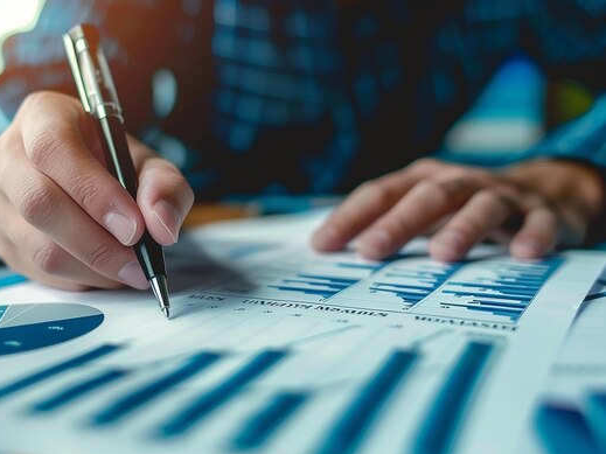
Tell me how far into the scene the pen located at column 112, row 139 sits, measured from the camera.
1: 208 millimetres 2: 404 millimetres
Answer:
2
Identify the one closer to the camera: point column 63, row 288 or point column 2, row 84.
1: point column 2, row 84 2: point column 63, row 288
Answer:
2
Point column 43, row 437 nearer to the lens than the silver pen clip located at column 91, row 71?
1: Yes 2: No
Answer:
1
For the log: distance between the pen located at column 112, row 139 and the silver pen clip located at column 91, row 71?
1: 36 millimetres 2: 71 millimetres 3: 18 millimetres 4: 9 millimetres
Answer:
1
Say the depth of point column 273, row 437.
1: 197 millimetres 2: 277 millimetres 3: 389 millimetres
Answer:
2
